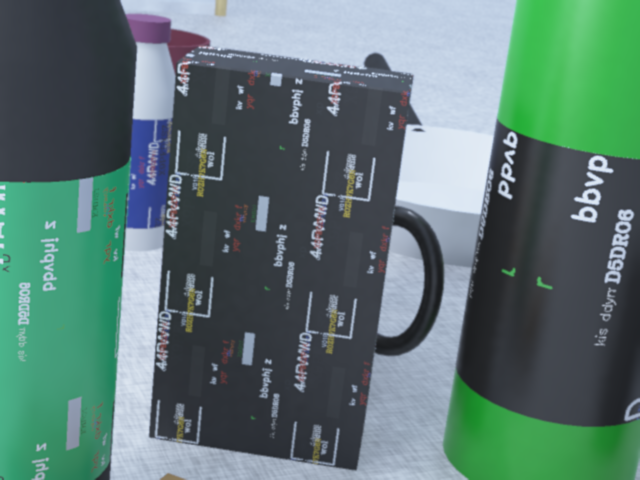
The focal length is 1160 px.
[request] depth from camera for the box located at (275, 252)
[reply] 475 millimetres
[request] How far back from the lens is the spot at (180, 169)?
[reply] 468 millimetres
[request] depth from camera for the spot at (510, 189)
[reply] 468 millimetres
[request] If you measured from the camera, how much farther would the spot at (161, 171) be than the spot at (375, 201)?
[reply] 258 millimetres
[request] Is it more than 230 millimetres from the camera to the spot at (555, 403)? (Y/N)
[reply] Y
